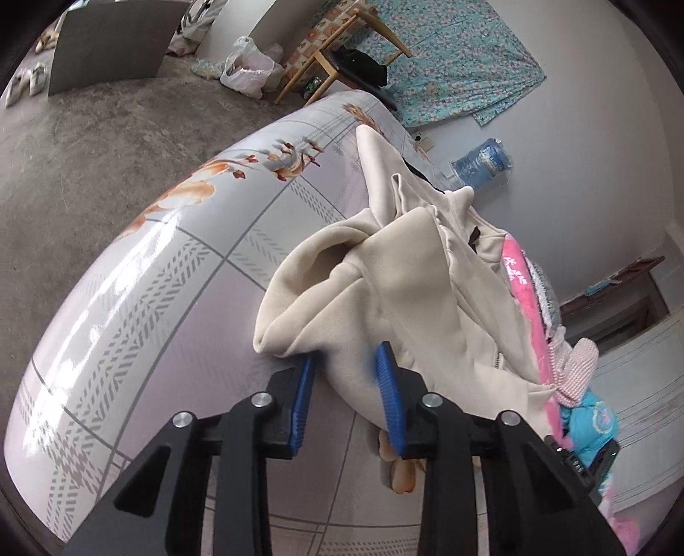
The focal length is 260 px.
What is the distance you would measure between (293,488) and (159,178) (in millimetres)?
808

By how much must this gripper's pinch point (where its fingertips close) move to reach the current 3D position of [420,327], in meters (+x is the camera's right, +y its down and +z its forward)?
(0.047, -0.011, 0.020)

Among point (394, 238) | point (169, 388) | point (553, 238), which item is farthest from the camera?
point (553, 238)

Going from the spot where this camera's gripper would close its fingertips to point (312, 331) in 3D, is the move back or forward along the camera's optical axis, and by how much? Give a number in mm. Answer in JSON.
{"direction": "back", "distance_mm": 25}

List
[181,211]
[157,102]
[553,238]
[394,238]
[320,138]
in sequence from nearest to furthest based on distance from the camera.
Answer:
[181,211], [394,238], [320,138], [157,102], [553,238]

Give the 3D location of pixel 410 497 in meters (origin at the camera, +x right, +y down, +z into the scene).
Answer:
(0.044, 0.136, 0.125)

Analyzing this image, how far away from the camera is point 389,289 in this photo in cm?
14.3

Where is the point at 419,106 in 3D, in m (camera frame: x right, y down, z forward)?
(0.525, -1.223, 1.408)

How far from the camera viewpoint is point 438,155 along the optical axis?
1.658 meters

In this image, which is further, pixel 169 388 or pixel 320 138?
pixel 320 138

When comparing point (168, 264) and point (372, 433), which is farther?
point (372, 433)

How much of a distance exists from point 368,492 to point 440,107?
76.58 inches

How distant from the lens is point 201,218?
11.7 centimetres

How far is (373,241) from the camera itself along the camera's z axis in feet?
0.486

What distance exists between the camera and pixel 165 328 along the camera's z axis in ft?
0.283

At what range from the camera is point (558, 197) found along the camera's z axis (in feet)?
5.064

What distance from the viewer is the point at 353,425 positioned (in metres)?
0.127

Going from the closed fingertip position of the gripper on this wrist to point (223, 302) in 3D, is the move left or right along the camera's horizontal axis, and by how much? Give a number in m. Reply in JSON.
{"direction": "left", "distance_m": 0.052}

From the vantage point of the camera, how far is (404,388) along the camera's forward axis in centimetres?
8.5

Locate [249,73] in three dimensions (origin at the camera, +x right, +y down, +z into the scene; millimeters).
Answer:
(-434, -1011, 874)

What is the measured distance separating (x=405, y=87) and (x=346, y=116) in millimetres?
1549

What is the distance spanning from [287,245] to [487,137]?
1.983m

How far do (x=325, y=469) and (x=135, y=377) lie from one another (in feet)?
0.308

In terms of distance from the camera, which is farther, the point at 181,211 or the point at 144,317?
the point at 181,211

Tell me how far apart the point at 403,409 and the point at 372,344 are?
0.048 m

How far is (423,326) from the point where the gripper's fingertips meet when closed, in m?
0.056

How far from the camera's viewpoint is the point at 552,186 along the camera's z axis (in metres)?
1.497
